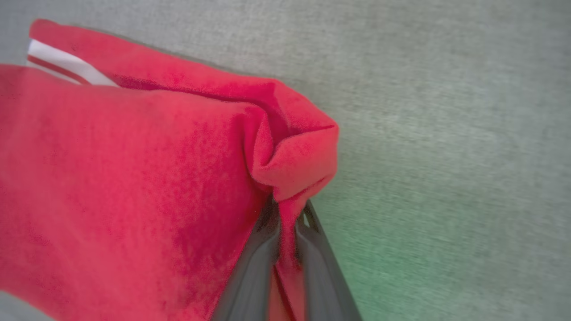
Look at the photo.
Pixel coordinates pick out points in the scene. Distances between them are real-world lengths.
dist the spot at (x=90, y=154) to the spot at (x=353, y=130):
13.8 cm
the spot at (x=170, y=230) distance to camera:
11.0 cm
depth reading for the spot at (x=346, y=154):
10.7 cm
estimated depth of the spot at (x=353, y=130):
10.6 cm
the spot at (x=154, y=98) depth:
11.1 cm
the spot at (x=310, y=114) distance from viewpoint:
9.7 cm
